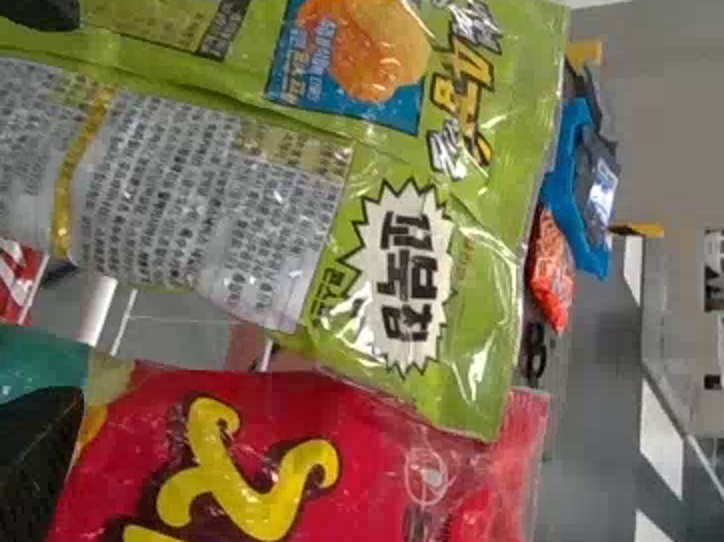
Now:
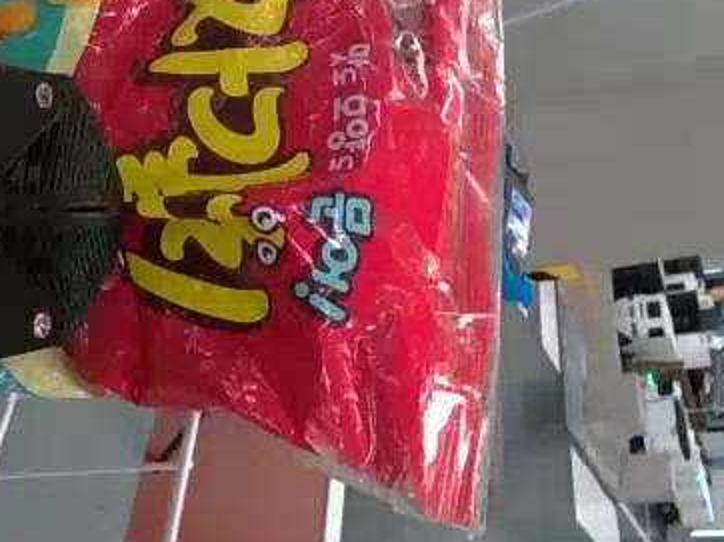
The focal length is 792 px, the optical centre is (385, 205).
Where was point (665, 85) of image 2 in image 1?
out of view
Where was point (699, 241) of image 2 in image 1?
out of view
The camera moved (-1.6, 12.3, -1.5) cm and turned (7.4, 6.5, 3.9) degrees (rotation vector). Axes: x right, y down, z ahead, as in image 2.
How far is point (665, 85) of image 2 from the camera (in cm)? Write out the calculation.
In image 1: out of view, so can't triangulate
Depth ≈ 172.9 cm
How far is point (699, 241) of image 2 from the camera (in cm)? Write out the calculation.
In image 1: out of view, so can't triangulate
Depth ≈ 212.7 cm
